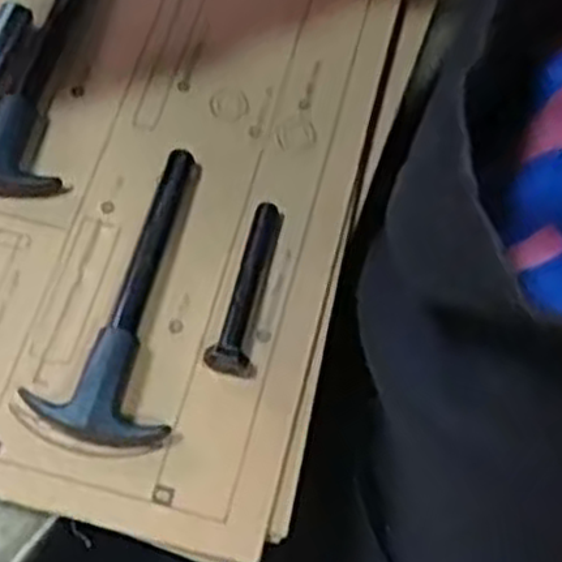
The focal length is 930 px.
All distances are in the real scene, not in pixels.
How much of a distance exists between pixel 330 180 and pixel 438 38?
0.104 meters

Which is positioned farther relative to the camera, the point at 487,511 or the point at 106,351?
the point at 106,351

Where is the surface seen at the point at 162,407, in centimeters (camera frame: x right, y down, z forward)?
(-4.6, 4.9, 35.5)

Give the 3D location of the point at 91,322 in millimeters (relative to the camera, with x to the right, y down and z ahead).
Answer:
(-76, 17, 371)

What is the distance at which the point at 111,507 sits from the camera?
0.335 metres

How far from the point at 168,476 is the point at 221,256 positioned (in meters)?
0.096

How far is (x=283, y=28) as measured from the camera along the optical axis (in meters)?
0.445

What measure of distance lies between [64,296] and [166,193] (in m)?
0.060

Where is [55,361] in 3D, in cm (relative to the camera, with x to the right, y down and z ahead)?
(-8.9, 3.2, 36.2)

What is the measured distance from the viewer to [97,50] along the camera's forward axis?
1.428ft

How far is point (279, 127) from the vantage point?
0.420 meters

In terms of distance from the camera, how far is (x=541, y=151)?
0.249 m

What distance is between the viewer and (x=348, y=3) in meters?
0.452

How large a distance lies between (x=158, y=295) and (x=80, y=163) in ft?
0.239

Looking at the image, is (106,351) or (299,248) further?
(299,248)

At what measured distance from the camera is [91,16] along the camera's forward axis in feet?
1.459

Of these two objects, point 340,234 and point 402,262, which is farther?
point 340,234

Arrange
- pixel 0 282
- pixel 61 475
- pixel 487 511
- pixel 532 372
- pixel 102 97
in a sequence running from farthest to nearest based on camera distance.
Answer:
pixel 102 97
pixel 0 282
pixel 61 475
pixel 487 511
pixel 532 372

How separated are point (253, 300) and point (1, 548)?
13.7 cm

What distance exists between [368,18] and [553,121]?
22.0 cm

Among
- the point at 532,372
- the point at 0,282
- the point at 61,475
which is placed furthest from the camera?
the point at 0,282

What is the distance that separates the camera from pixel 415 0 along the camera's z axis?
456mm

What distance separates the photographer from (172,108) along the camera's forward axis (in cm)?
42.1
